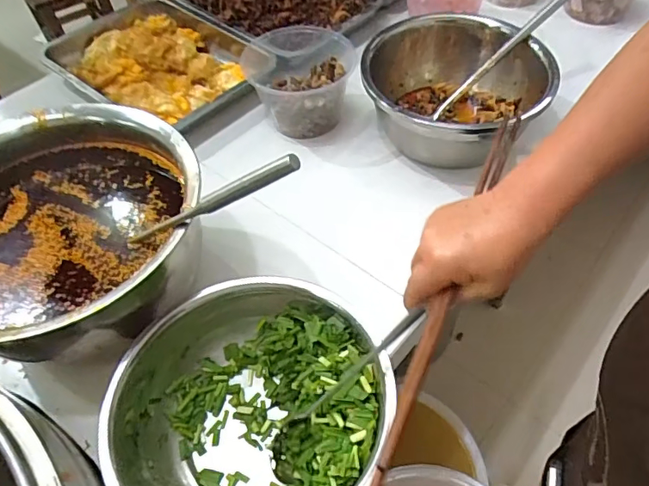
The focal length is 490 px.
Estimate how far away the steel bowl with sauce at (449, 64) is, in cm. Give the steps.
Endpoints: (360, 78), (560, 78)
Physical size ≈ 30.3 cm
Apparent size = 560 − 360 = 200 px
Distance from the camera = focal length × physical size / apparent size = 490 × 30.3 / 200 = 74.2 cm
